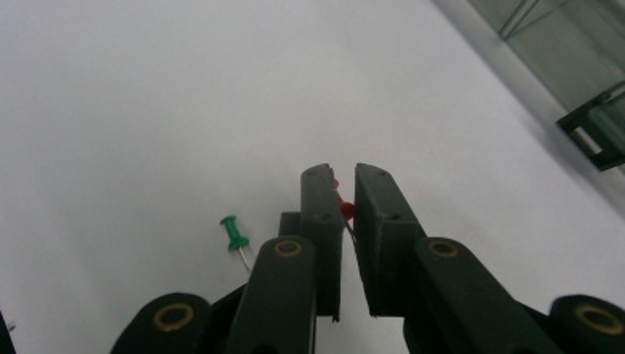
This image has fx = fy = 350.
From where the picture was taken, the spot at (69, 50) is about 16.5 cm away.
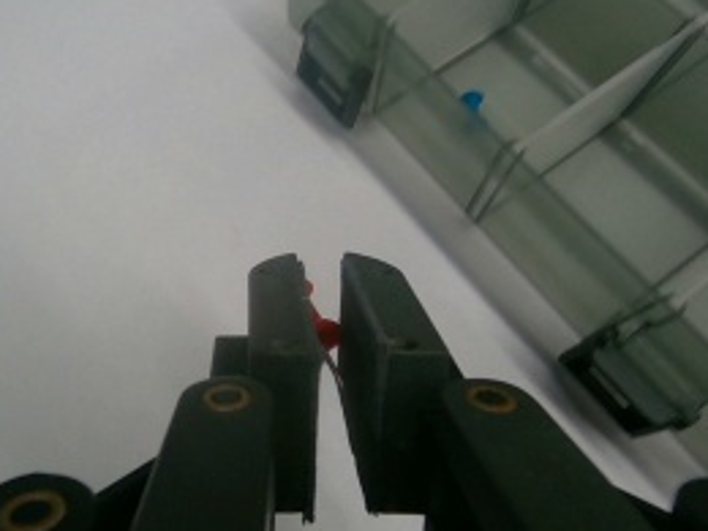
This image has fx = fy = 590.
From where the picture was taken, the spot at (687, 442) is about 16.2 cm away.
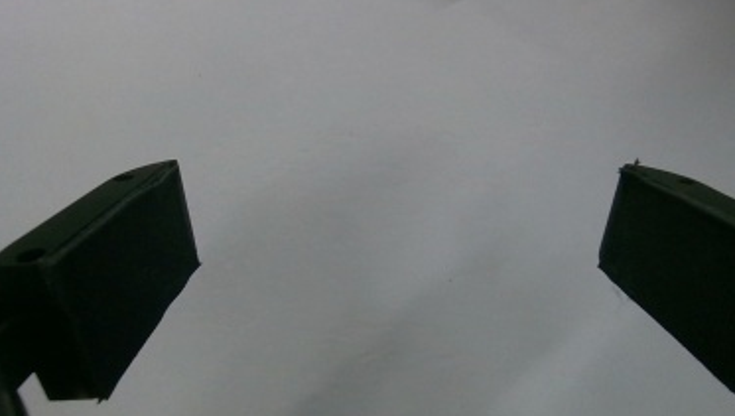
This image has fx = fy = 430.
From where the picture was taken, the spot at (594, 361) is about 14.4 cm away.
